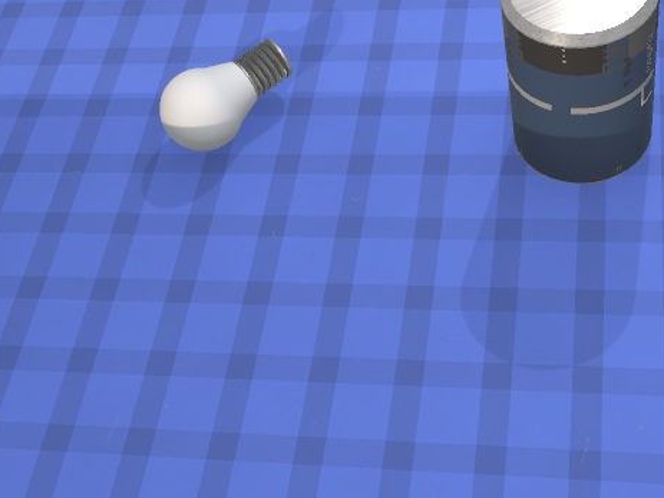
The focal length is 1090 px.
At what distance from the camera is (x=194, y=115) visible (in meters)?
0.597

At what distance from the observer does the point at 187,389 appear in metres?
0.546

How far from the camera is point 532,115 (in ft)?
1.757

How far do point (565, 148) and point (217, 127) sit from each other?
7.51 inches

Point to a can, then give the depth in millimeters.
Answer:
(581, 56), 485 millimeters

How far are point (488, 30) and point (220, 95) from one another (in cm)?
16.6

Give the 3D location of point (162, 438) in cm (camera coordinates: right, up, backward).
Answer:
(-8.1, -9.1, -53.4)

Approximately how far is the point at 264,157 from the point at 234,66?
0.174 feet

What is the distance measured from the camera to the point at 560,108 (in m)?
0.518

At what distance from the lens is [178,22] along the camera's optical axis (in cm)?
69.9

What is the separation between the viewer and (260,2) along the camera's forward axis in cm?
69.5

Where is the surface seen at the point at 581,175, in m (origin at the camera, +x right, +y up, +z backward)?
(0.129, 0.038, -0.557)

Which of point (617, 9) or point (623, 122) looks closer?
point (617, 9)

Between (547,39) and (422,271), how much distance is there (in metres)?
0.138

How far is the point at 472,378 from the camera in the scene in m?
0.518

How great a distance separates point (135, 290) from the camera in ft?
1.926
